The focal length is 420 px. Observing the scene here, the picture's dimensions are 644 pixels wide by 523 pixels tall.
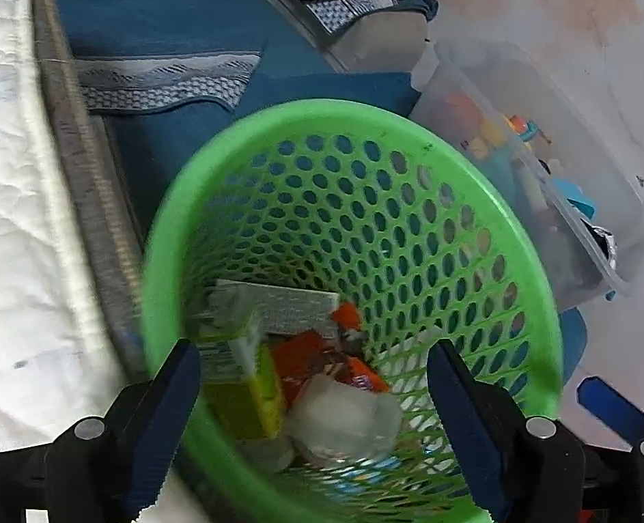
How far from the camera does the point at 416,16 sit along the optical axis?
0.78 m

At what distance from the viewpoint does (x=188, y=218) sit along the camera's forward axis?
181 millimetres

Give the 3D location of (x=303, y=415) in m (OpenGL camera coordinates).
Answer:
(-0.015, -0.127, -0.331)

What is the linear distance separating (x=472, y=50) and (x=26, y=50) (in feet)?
2.16

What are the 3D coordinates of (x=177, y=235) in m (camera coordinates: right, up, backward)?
(-0.062, 0.011, -0.173)

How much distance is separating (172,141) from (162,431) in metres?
0.57

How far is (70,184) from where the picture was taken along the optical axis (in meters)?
0.18

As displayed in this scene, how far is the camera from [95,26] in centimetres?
66.0

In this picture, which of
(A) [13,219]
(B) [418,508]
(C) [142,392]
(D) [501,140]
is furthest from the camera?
(D) [501,140]

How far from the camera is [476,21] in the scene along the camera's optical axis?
748 mm

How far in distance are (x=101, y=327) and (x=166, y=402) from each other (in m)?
0.09

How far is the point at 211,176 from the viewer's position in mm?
195

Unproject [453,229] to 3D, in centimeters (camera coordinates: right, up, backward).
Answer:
(10.5, 2.5, -32.3)

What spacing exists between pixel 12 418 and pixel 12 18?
0.28 m

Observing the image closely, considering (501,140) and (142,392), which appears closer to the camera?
(142,392)

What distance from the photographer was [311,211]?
0.34 meters

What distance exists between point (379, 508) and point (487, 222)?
215mm

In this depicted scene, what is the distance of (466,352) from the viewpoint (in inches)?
12.81

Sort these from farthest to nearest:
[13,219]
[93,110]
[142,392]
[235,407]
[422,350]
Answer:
1. [93,110]
2. [422,350]
3. [235,407]
4. [13,219]
5. [142,392]

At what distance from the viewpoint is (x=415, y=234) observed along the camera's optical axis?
0.35m

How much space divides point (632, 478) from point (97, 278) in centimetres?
19.7

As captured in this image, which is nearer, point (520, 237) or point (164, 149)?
point (520, 237)

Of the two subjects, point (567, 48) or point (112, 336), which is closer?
point (112, 336)
